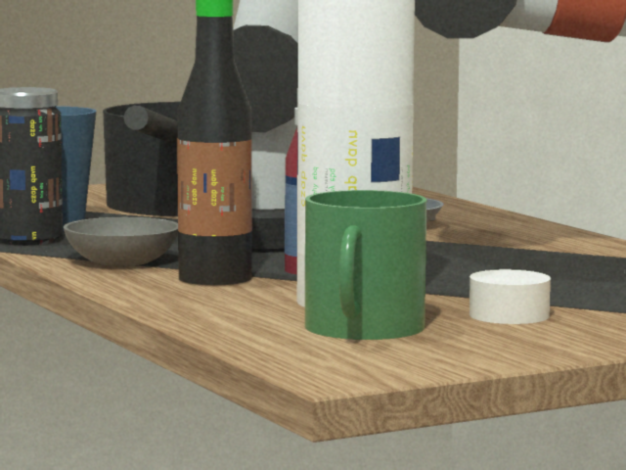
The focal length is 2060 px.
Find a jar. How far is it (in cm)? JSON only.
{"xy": [30, 166], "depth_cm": 181.7}
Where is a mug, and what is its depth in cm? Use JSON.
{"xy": [365, 264], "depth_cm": 145.8}
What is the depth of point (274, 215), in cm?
180.1
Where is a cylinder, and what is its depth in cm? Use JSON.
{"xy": [510, 297], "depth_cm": 152.1}
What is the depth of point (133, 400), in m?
4.612
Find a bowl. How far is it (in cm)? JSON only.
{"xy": [121, 246], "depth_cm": 170.9}
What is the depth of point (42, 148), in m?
1.819
